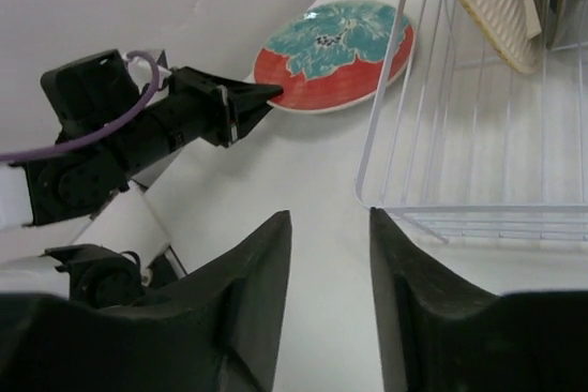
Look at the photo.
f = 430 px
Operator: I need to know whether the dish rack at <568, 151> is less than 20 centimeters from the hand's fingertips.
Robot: No
